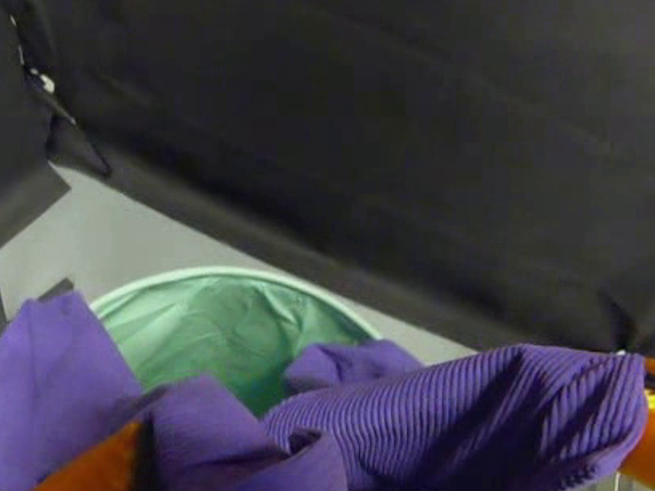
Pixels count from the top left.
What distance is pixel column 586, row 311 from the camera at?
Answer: 95.2 centimetres, roughly.
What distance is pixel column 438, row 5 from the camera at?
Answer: 58.0 centimetres, roughly.
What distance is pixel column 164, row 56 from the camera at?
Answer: 72.6 centimetres, roughly.
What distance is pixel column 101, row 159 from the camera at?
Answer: 94.1 centimetres, roughly.
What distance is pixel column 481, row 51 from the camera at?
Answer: 61.8 centimetres, roughly.
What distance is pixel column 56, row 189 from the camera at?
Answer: 93.0 centimetres, roughly.
